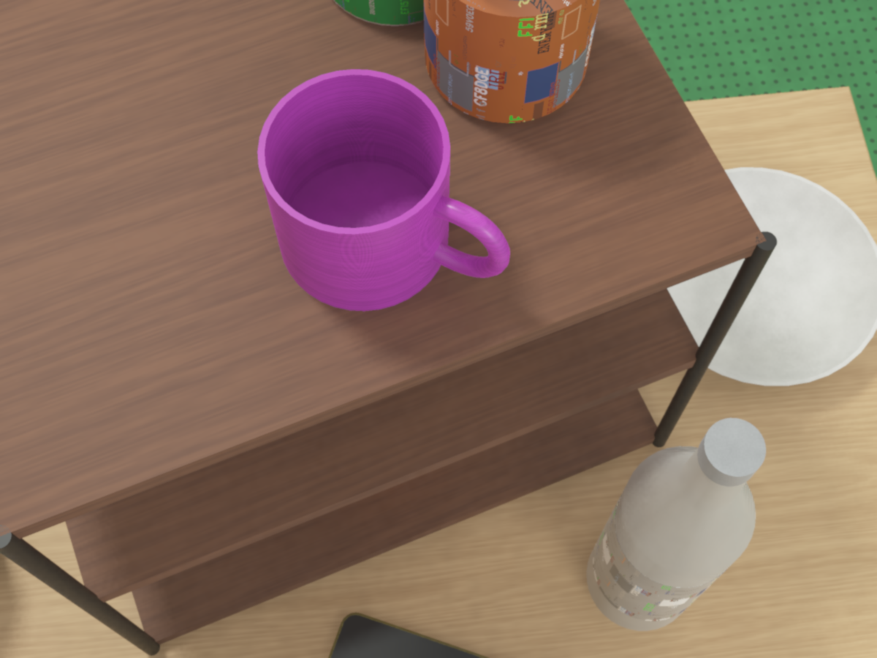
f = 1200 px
what is distance of the mug at x=362, y=179 to the camera
[A] 39 inches
[B] 24 inches
[B] 24 inches

what is distance of the bottle at x=677, y=527 to the camera
[A] 26 inches
[B] 52 inches
[A] 26 inches

what is distance of the point at x=277, y=226 to the camera
[A] 11 inches
[B] 22 inches
[C] 15 inches
[B] 22 inches

what is distance of the bowl at x=795, y=289 to the camera
[A] 72 inches
[B] 141 inches
[C] 274 inches
[D] 37 inches
[D] 37 inches

what is distance of the point at x=244, y=457 to the camera
[A] 28 inches
[B] 52 inches
[C] 173 inches
[D] 95 inches
[A] 28 inches

what is distance of the point at x=767, y=311 to the camera
[A] 155 inches
[B] 37 inches
[C] 60 inches
[D] 96 inches
[B] 37 inches

